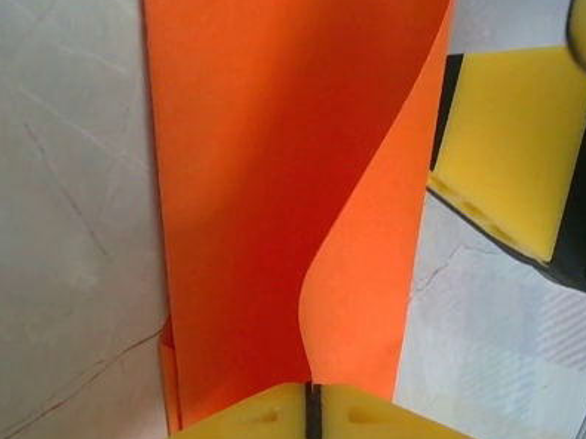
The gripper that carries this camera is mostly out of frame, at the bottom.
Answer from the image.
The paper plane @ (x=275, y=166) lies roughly 1.7 inches from the fingertips.
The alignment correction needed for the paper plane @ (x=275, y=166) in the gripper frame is 0.3 inches to the left and 1.3 inches up.
